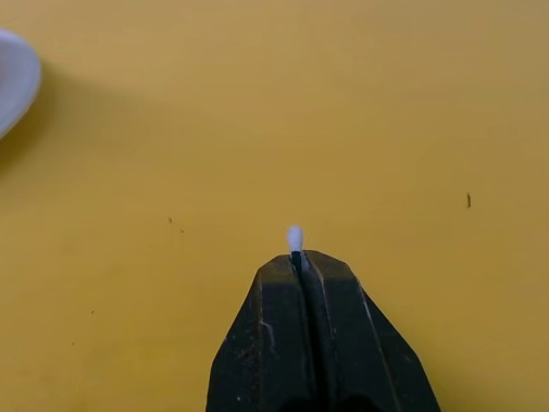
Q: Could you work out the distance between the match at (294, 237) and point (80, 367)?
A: 2.4 in
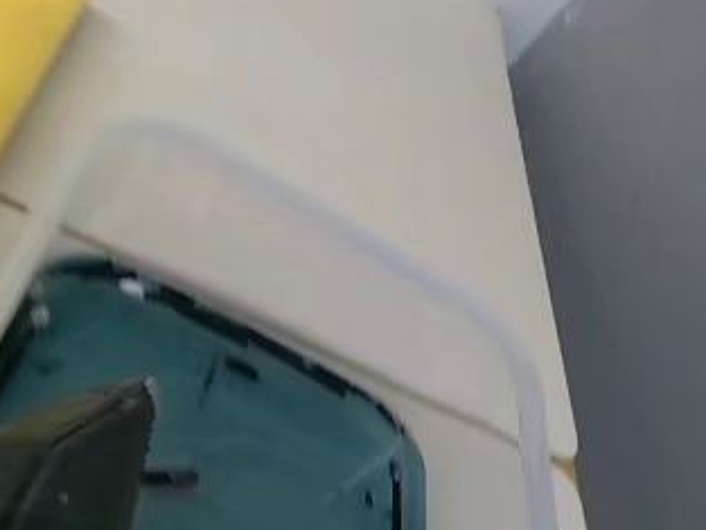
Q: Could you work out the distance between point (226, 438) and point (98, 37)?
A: 7.0 in
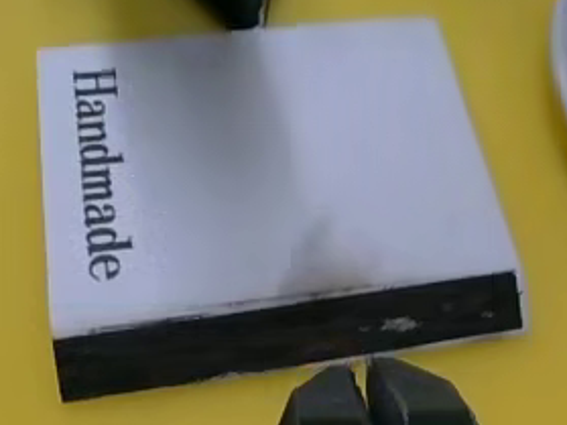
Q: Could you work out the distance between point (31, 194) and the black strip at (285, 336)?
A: 2.2 in
